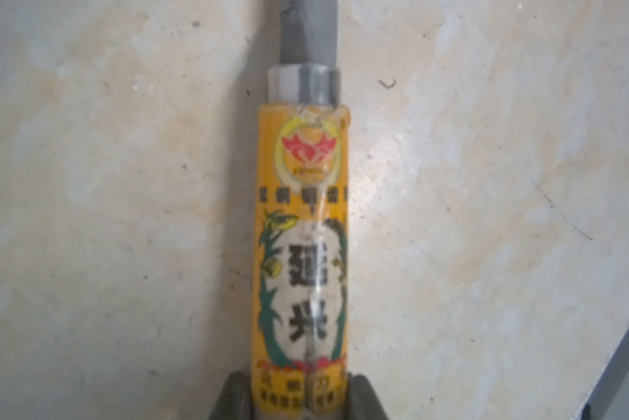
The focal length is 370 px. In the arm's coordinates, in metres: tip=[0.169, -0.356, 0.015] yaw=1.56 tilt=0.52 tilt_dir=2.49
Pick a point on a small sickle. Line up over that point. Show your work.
Small sickle: pixel (298, 228)
Where the gripper would land: (287, 386)
Error right in the image: about -0.004 m
Error up in the image: about 0.041 m
Image right, in the arm's axes = (cos(yaw), sin(yaw)) = (cos(1.56), sin(1.56)) = (0.011, 1.000)
Image up, in the arm's axes = (-sin(yaw), cos(yaw)) = (-1.000, 0.011)
Move = error right * image right + error up * image up = -0.004 * (0.011, 1.000) + 0.041 * (-1.000, 0.011) = (-0.041, -0.004) m
Goal = tip + move = (0.169, -0.356) + (-0.041, -0.004) = (0.128, -0.360) m
Length of the move = sqrt((-0.041)^2 + (-0.004)^2) = 0.041 m
Lined up to begin with (within 0.02 m)? 0.041 >= 0.02, so no
